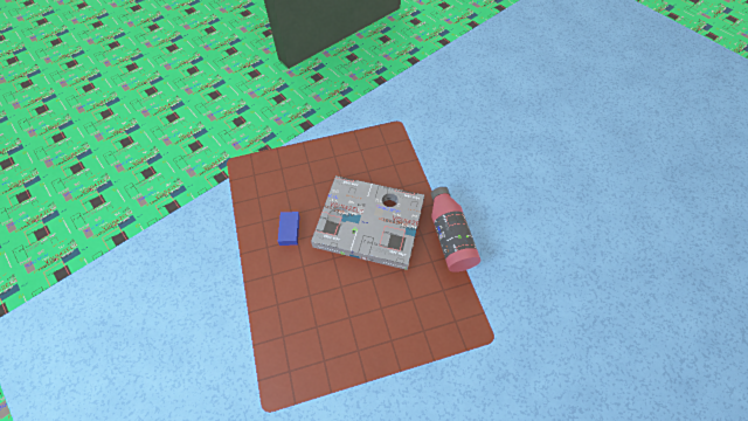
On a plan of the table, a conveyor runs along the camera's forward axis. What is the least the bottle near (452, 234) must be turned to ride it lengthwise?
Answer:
12°
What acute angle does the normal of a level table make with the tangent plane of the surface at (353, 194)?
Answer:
90°
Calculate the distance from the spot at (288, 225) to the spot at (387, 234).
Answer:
161 millimeters
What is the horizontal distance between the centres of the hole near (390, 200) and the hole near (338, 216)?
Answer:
89 millimeters
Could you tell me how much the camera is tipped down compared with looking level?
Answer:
60°
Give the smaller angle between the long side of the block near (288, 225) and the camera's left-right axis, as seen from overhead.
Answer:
88°
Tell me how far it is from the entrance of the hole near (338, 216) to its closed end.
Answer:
6 millimeters
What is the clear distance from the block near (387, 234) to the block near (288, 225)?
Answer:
25 millimeters
